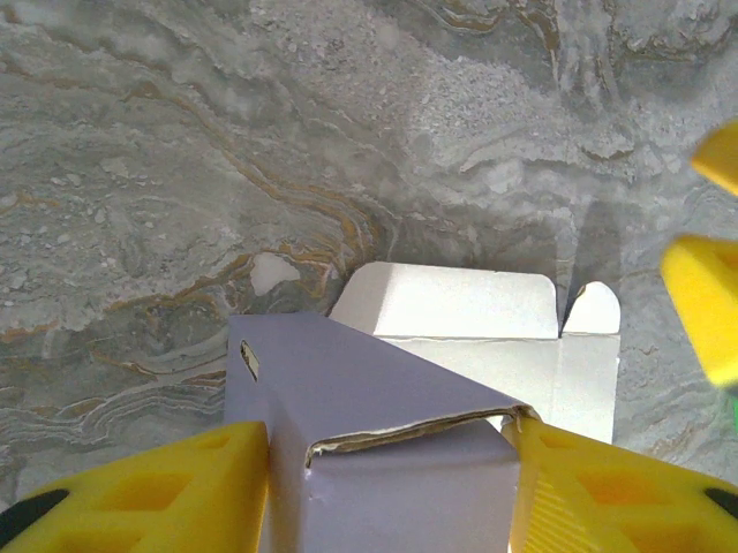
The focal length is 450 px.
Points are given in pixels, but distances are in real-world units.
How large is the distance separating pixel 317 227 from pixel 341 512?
0.511ft

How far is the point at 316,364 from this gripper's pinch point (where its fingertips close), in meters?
0.029

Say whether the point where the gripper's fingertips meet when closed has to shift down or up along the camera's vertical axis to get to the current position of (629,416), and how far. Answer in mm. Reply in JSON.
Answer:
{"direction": "down", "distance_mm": 52}

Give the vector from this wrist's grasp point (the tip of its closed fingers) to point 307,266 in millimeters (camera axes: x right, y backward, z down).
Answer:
(-33, -117, -40)

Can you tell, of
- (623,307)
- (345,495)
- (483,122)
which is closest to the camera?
(345,495)

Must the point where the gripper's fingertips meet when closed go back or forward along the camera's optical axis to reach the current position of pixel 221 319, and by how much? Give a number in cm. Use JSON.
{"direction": "forward", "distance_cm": 10.6}

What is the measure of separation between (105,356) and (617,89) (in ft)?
0.996

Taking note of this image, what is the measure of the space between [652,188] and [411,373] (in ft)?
0.816

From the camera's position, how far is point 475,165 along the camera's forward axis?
23.7cm

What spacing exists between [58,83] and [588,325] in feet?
0.937

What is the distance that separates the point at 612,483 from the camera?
2.76 inches

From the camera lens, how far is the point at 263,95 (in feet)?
0.657

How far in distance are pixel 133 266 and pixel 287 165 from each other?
0.079 metres

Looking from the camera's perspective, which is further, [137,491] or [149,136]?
[149,136]

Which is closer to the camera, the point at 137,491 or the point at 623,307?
the point at 137,491

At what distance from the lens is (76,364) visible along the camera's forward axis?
18.1 cm

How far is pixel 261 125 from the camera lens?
201 mm

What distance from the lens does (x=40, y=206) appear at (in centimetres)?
17.5

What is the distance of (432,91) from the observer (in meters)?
0.227

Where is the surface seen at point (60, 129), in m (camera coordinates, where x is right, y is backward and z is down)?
(-0.123, -0.176, -0.058)

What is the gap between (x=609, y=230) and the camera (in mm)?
268

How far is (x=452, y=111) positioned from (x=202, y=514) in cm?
21.6

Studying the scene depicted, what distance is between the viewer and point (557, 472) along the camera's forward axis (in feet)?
0.220

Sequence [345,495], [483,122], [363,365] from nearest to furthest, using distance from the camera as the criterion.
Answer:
[345,495]
[363,365]
[483,122]

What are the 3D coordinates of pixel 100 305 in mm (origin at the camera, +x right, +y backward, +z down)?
(-112, -183, 12)

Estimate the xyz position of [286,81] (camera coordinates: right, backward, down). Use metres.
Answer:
(-0.040, -0.203, -0.089)
